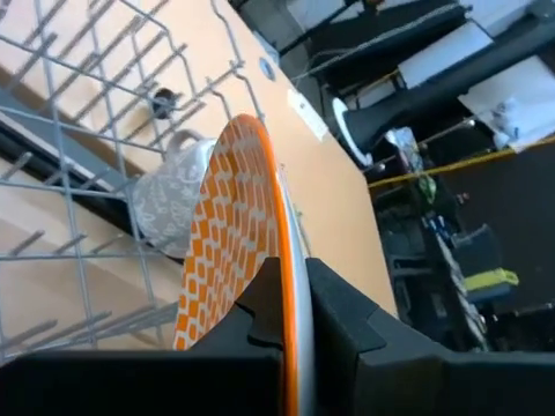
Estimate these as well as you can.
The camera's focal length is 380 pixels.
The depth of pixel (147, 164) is 17 in.
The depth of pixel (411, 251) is 111 in.
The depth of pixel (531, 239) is 117 in.
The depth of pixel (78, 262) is 13 in.
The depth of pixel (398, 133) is 96 in.
